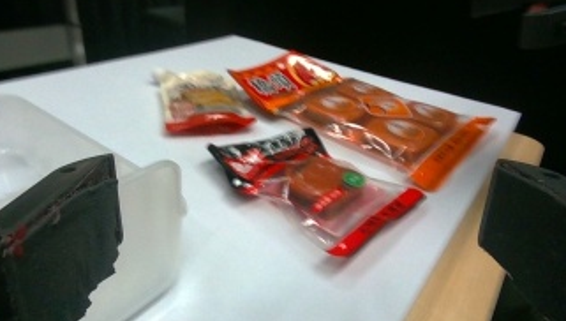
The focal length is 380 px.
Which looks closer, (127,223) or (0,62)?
(127,223)

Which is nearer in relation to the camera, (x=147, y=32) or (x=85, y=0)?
(x=85, y=0)

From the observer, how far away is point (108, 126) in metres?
0.376

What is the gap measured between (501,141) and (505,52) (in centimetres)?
70.5

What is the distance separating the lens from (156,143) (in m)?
0.356

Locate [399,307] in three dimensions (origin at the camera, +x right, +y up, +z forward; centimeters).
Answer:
(6.7, -8.5, 22.3)

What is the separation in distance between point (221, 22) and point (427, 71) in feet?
2.864

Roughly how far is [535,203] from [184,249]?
205mm

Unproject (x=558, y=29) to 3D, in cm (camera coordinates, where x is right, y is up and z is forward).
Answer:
(17.8, 8.5, 25.5)

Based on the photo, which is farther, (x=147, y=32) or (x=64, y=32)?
(x=147, y=32)

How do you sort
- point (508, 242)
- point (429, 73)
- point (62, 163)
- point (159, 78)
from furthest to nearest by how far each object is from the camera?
point (429, 73), point (159, 78), point (62, 163), point (508, 242)

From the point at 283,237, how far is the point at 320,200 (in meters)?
0.037

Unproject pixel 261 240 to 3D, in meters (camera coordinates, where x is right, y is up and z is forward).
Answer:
(-0.015, -0.054, 0.258)

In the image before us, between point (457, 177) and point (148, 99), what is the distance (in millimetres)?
341

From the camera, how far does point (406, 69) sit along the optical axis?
3.888ft

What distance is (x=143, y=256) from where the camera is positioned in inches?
6.99

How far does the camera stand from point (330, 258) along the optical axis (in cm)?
25.1

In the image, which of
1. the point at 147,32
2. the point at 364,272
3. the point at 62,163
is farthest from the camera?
the point at 147,32

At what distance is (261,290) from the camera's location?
0.222 metres

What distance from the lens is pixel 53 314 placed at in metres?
0.065

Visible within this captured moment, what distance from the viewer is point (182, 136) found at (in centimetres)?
37.5

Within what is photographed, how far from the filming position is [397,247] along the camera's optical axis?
268 mm

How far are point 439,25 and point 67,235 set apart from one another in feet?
3.898
